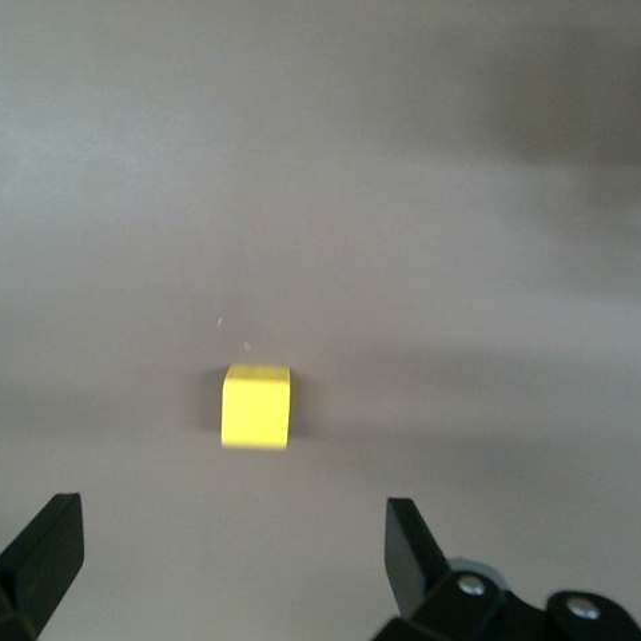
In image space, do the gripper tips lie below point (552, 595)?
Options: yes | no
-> no
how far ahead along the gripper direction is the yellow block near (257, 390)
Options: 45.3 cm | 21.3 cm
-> 21.3 cm
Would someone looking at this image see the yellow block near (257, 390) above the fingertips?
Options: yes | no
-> yes
